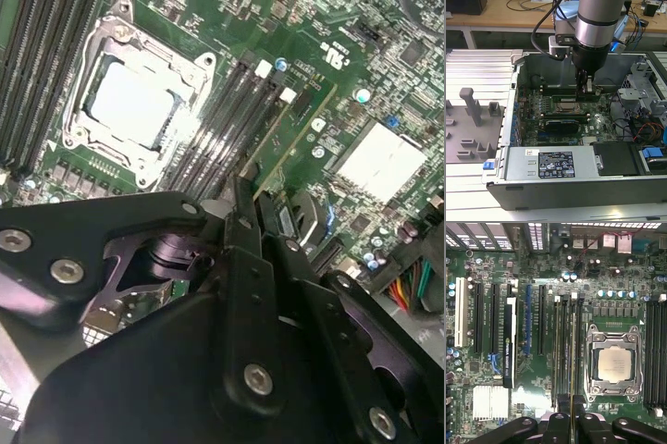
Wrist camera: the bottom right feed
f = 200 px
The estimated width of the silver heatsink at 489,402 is 4.4 centimetres.
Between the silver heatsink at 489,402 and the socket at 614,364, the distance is 16.6 centimetres.
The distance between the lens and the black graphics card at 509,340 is 18.8 centimetres.
